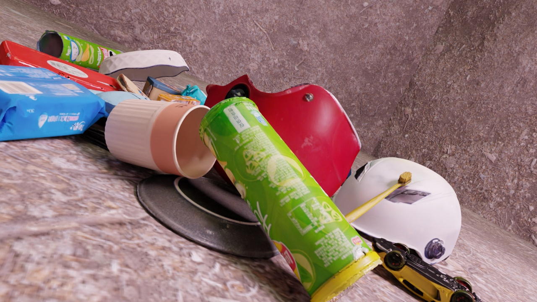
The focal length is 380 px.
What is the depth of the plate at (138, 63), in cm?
90.5
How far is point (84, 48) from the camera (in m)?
0.90
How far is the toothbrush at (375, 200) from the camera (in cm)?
60.3
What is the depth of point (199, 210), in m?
0.42
